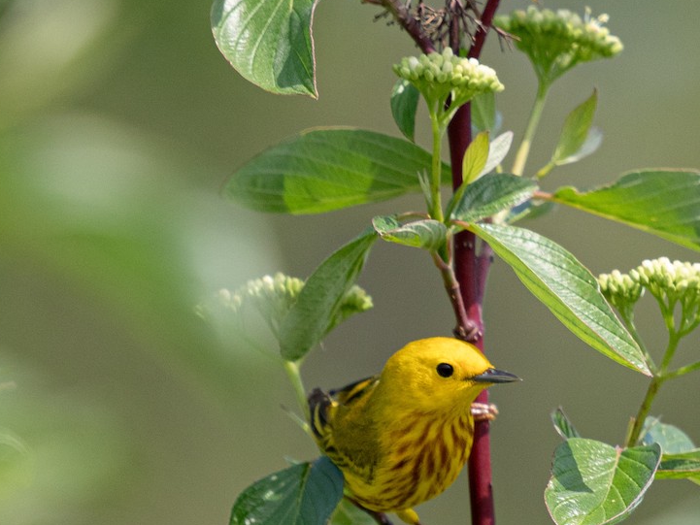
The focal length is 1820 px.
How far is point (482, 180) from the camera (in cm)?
33.4
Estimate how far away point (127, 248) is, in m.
0.200
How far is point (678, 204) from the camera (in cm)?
34.9
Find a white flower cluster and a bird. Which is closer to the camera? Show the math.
White flower cluster: pixel (277, 301), depth ~ 38.6 cm
Bird: pixel (408, 428), depth ~ 45.8 cm
Depths: 38.6 < 45.8
Closer to the camera: white flower cluster
